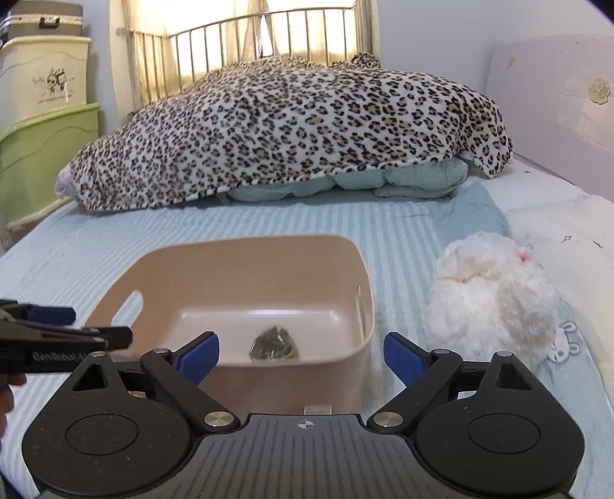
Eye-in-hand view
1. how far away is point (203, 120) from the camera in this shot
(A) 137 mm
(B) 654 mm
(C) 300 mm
B
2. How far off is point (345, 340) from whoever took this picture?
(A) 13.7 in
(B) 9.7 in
A
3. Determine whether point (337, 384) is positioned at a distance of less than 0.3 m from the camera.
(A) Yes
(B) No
A
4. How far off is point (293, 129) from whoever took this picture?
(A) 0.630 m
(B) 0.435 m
A
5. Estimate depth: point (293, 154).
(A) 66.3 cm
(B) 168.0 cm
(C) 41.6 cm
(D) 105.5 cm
A
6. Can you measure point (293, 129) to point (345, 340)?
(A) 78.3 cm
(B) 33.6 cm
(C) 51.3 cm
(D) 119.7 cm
C
